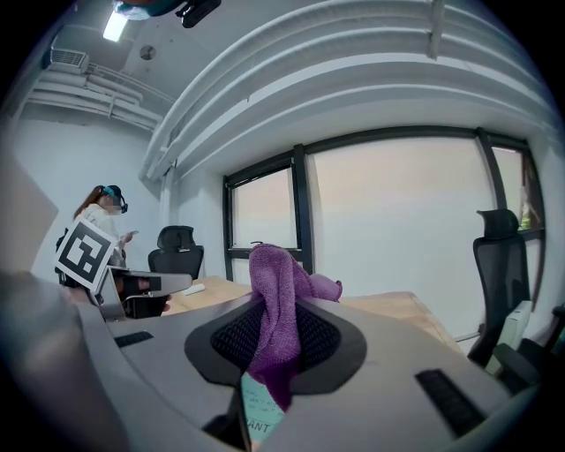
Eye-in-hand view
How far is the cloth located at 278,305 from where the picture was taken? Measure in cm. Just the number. 9.4
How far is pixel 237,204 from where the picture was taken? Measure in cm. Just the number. 136.8
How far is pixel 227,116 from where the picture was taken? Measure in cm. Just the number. 85.5
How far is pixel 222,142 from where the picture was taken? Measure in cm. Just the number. 105.6
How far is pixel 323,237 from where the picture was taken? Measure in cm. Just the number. 97.5
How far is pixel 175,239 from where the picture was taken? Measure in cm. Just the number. 83.4
